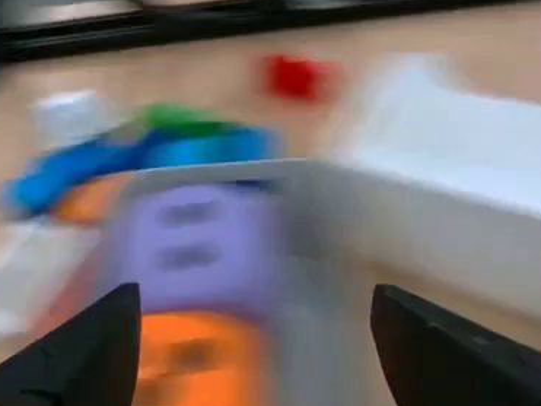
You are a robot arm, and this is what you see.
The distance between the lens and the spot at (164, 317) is 19 cm.
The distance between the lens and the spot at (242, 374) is 17 cm.
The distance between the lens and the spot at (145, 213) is 24 cm.
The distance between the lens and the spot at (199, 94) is 48 cm.
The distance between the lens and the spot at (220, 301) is 20 cm.
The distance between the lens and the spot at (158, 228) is 23 cm.
